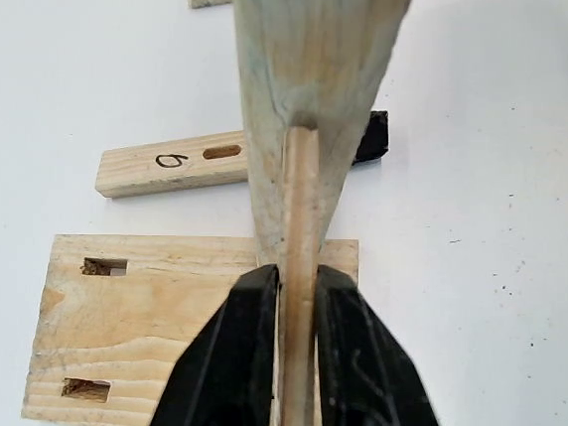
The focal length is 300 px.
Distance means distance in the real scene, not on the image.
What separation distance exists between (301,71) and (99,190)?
0.20 metres

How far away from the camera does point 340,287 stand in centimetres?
7.8

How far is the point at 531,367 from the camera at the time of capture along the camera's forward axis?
163 mm

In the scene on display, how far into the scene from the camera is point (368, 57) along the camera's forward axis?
85mm

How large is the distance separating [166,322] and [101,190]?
12.5 cm

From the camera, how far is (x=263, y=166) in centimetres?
11.1

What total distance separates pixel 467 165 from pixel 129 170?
239 millimetres

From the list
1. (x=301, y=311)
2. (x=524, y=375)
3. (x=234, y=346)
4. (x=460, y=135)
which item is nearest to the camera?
(x=234, y=346)

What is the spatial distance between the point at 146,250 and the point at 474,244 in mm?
204

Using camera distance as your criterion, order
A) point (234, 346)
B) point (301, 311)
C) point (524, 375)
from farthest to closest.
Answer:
point (524, 375), point (301, 311), point (234, 346)

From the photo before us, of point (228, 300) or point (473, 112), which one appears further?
point (473, 112)

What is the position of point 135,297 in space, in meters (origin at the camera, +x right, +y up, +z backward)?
(-0.085, -0.048, -0.169)

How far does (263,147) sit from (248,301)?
5.4 cm

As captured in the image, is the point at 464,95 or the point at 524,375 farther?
the point at 464,95

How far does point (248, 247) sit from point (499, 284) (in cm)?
15.6

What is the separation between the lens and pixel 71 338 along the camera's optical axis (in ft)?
0.54

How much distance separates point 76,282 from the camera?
6.90 inches

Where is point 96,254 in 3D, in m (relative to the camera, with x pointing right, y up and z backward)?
(-0.113, -0.025, -0.181)

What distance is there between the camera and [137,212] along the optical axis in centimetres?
23.3

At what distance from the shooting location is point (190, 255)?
0.17m

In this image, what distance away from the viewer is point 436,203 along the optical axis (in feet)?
0.66

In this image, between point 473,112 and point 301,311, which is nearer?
point 301,311

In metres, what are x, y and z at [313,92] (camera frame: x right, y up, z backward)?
(0.008, 0.034, -0.090)
